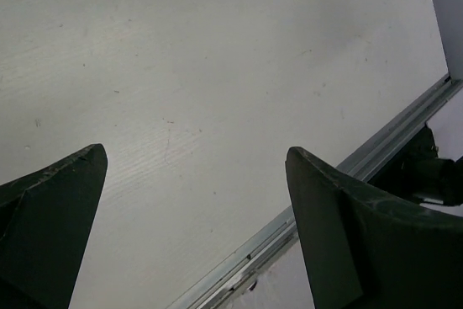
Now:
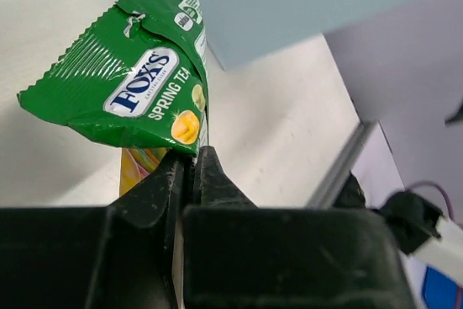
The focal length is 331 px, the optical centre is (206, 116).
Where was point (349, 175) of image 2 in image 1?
[424, 127]
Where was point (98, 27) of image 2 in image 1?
out of view
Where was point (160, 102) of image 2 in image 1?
out of view
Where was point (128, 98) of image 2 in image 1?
out of view
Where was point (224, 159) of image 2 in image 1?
[285, 58]
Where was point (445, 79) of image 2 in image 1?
out of view
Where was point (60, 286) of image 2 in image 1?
on the gripper
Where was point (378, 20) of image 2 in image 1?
out of view
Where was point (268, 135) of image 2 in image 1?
[338, 51]
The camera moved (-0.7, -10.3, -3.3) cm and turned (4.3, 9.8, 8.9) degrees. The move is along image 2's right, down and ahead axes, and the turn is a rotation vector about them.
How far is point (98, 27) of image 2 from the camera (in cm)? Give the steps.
Match in image 1: out of view, so can't triangulate
Depth by eye ~ 13.3 cm
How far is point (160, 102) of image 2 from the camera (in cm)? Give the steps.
Match in image 1: out of view, so can't triangulate
Depth by eye ~ 12.1 cm
